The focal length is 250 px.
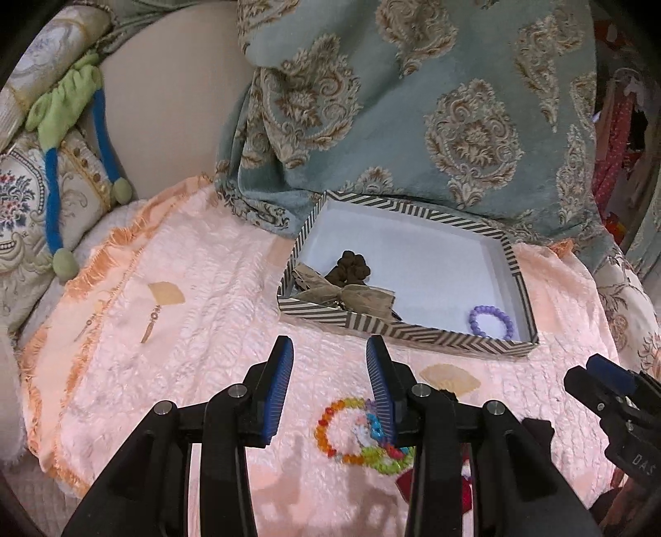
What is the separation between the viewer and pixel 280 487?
0.520 feet

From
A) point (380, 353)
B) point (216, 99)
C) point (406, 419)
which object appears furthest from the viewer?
point (216, 99)

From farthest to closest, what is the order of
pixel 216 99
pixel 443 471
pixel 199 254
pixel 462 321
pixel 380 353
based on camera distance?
pixel 216 99, pixel 199 254, pixel 462 321, pixel 380 353, pixel 443 471

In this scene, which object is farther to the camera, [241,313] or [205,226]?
[205,226]

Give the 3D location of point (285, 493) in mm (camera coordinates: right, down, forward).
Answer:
(-38, 184, 155)

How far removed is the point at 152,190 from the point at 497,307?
814mm

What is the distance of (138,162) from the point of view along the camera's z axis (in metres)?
0.48

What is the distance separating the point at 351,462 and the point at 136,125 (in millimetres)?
780

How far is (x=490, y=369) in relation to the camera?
9.72 inches

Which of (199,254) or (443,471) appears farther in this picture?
(199,254)

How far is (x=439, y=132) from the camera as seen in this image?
0.36 meters

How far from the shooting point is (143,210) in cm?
41.6

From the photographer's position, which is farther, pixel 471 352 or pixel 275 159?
pixel 275 159

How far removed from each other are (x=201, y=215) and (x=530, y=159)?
0.65 metres

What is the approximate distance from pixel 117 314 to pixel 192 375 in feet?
0.55

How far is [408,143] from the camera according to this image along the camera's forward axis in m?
0.38

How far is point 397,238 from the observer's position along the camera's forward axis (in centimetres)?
38.7

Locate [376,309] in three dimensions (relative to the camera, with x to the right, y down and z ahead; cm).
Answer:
(4.8, 3.4, 26.1)

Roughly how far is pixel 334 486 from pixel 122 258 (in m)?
0.44

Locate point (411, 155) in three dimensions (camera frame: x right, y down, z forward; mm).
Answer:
(138, -208, 385)

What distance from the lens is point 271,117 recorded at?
1.079 feet

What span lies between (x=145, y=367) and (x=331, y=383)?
0.21 meters

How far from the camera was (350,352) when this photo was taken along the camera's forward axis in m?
0.26
